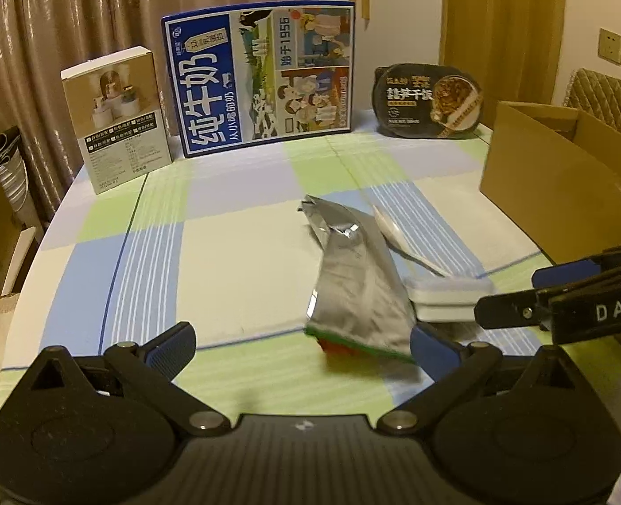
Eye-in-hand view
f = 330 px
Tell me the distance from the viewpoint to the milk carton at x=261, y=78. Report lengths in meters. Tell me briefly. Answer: Looks like 0.430 meters.
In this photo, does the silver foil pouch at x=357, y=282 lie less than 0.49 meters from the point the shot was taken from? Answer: Yes
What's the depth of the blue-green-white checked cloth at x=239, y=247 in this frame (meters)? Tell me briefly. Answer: Around 0.327 meters.
